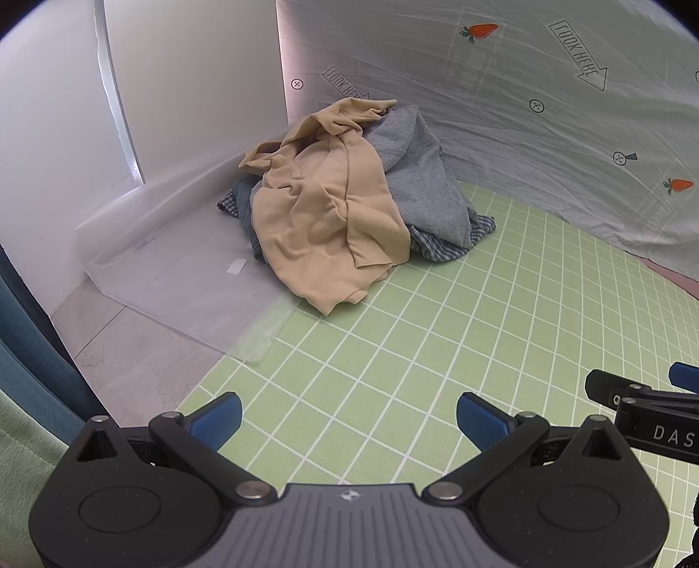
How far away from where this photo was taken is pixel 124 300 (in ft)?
1.284

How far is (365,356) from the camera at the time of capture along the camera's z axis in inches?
13.07

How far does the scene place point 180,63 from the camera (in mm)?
372

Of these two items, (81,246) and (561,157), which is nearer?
(81,246)

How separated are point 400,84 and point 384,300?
1.601 feet

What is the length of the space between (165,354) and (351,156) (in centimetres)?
33.2

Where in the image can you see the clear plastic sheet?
[175, 280]

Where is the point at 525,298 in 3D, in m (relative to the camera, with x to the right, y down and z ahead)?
(0.232, -0.027, 0.384)

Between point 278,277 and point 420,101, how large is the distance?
1.578 feet

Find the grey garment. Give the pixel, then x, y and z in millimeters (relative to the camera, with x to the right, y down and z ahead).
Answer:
[420, 175], at (97, -195, 406)

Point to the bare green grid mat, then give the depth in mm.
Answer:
[415,341], 343 mm

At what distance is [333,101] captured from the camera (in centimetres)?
62.2

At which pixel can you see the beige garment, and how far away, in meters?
[323, 219], 0.378 meters

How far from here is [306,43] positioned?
0.517 metres

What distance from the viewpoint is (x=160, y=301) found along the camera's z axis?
38.7 cm

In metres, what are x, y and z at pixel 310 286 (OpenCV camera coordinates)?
(-0.043, -0.037, 0.367)

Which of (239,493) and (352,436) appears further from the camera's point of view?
(352,436)

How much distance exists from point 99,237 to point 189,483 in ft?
1.755

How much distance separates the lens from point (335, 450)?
0.268 meters

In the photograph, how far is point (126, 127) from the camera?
1.197 ft

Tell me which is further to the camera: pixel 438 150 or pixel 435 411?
pixel 438 150
